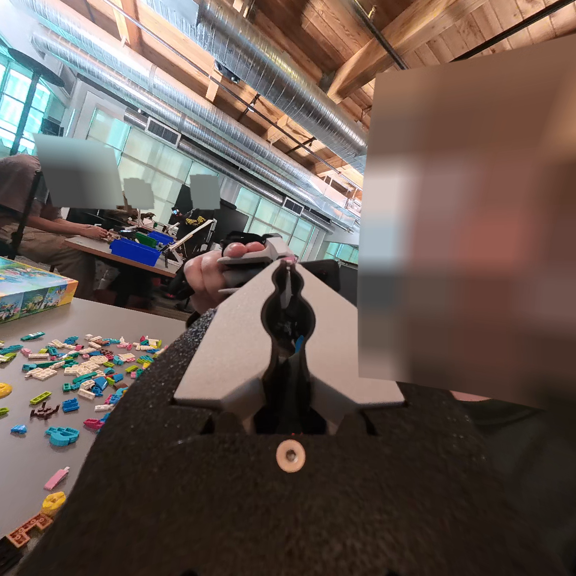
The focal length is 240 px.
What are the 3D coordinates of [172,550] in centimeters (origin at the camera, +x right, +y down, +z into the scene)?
(-1.8, 4.2, 3.8)

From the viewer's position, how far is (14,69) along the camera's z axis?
4465mm

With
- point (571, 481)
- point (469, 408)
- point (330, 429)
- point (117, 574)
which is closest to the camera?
point (117, 574)

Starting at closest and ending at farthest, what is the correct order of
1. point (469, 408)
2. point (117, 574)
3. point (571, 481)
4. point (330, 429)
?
point (117, 574)
point (330, 429)
point (571, 481)
point (469, 408)

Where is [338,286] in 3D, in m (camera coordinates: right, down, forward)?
(0.064, -0.002, 0.306)

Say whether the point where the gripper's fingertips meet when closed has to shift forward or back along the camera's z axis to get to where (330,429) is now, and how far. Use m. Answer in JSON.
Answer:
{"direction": "back", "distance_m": 0.073}

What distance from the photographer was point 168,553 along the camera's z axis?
0.125 feet

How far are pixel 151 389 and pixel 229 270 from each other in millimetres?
174

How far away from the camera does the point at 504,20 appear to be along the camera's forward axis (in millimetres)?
1944

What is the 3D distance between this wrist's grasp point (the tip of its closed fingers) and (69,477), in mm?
341

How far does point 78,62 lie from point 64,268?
4.423 m

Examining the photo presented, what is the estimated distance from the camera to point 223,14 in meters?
2.004

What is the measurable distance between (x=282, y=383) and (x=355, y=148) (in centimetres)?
326.2

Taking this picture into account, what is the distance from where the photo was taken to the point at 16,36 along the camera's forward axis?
331.7cm

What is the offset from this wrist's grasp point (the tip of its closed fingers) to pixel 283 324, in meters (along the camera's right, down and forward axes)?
(-0.006, 0.065, 0.181)

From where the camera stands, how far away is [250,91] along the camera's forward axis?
3996 millimetres

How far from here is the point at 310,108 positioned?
2.570 metres

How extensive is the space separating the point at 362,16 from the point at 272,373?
8.874ft

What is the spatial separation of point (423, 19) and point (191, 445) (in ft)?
9.882

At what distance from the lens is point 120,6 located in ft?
9.659

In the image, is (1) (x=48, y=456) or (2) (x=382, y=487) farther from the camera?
(1) (x=48, y=456)

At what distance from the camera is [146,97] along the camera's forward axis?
4267mm

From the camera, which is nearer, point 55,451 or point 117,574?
point 117,574

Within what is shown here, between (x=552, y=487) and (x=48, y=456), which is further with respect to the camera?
(x=48, y=456)

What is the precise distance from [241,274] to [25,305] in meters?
0.561

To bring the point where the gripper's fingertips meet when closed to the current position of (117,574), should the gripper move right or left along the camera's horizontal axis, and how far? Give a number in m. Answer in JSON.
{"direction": "left", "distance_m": 0.026}

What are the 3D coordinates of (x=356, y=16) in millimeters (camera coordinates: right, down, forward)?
(665, -2629, 2344)
